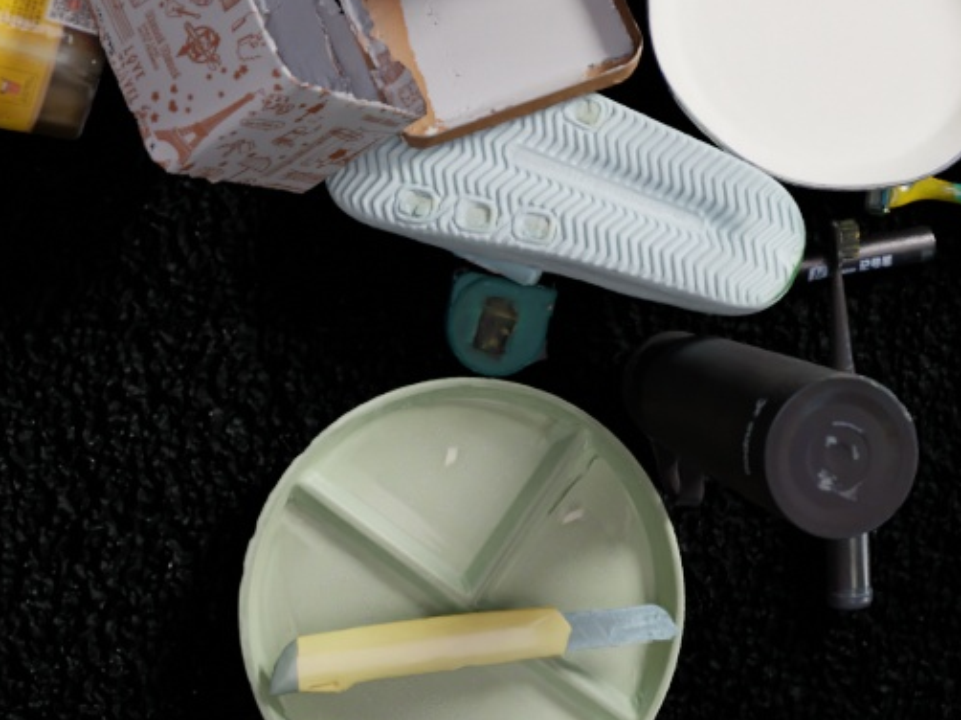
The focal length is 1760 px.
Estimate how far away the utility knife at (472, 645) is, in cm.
87.7
